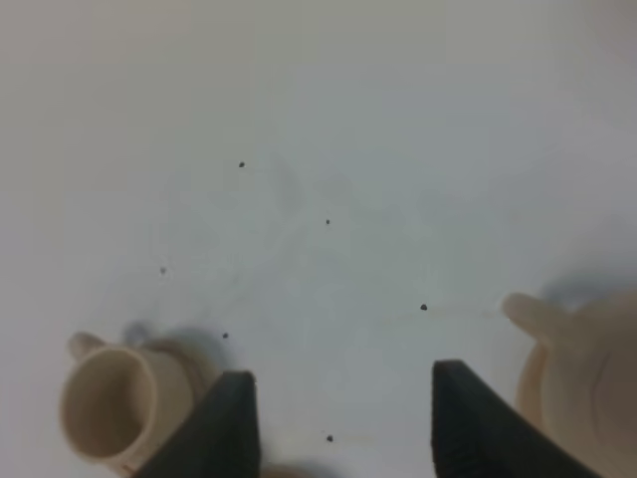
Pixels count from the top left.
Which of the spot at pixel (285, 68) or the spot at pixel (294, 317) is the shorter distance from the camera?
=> the spot at pixel (294, 317)
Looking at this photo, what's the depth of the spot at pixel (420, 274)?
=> 31.0 cm
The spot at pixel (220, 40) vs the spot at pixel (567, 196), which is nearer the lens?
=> the spot at pixel (567, 196)
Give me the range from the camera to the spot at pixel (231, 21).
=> 39.6 cm
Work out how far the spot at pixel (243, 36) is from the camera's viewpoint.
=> 38.9 cm
